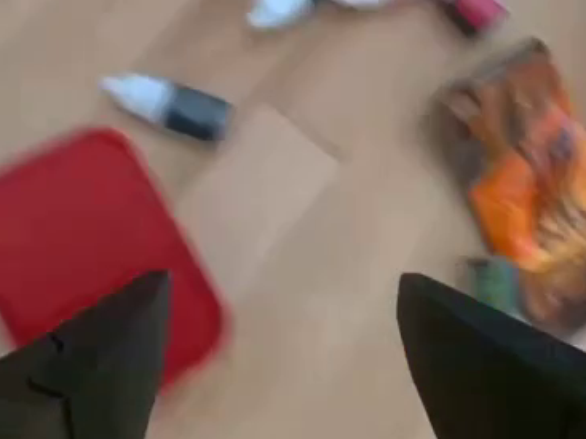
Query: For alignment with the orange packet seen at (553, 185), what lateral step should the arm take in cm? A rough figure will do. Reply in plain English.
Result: 13 cm to the right, roughly.
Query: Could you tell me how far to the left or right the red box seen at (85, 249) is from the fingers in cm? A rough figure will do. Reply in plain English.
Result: Estimate: 5 cm to the left.
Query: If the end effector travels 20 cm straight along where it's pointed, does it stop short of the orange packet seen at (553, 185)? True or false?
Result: False
